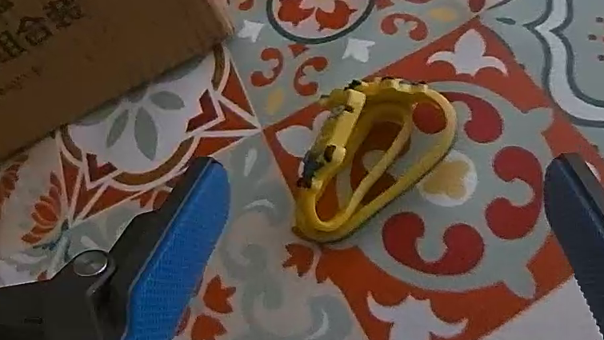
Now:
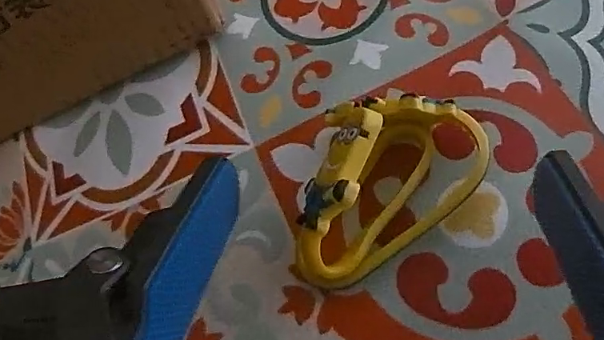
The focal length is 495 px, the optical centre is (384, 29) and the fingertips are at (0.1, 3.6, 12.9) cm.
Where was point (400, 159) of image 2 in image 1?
[384, 134]
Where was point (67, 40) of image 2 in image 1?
[100, 46]
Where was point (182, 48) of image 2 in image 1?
[198, 52]
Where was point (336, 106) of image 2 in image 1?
[330, 93]
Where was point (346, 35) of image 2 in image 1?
[339, 34]
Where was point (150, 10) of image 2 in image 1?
[171, 20]
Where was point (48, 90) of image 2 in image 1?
[82, 92]
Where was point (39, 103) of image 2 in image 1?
[74, 104]
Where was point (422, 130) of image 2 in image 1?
[402, 109]
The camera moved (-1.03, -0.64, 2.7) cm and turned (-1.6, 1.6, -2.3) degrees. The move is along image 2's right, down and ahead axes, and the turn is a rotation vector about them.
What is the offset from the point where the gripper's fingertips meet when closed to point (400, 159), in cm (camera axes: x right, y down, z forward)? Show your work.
Same point in image 1: (384, 134)
Lens distortion: small
Corrected for the turn = (384, 134) rotated by (1.6, -1.6, 2.3) degrees = (366, 119)
Shift in y = 119 - 159 = -40 px
Pixels from centre = 119 - 29 = 90 px
Depth = (focal length * move down - pixels from centre * move ahead) / shift = (495 * (-0.64) - 90 * 2.7) / (-40) = (-316.8 - 243) / (-40) = -559.8 / (-40) = 14.0 cm
Right of the camera = (x - centre x) * depth / focal length = (400 - 384) * 14.0 / 495 = 0.5 cm
Down from the camera = (y - centre y) * depth / focal length = (159 - 29) * 14.0 / 495 = 3.7 cm
Offset = (right, down, depth) - fingertips = (0.5, 3.7, 14.0) - (0.1, 3.6, 12.9) = (0.4, 0.1, 1.1) cm
Would closing now pinch that exact spot? maybe
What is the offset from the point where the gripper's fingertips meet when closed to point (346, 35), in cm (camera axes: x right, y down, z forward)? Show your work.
Same point in image 1: (339, 34)
Lens distortion: small
Corrected for the turn = (339, 34) rotated by (1.6, -1.6, 2.3) degrees = (325, 18)
Shift in x = 325 - 346 = -21 px
Pixels from centre = 325 - 384 = -59 px
Depth = (focal length * move right - pixels from centre * move ahead) / shift = (495 * (-1.03) - (-59) * 2.7) / (-21) = (-509.85 - (-159.3)) / (-21) = -350.55 / (-21) = 16.7 cm
Right of the camera = (x - centre x) * depth / focal length = (346 - 384) * 16.7 / 495 = -1.3 cm
Down from the camera = (y - centre y) * depth / focal length = (35 - 29) * 16.7 / 495 = 0.2 cm
Offset = (right, down, depth) - fingertips = (-1.3, 0.2, 16.7) - (0.1, 3.6, 12.9) = (-1.4, -3.4, 3.8) cm
Would closing now pinch that exact spot? no
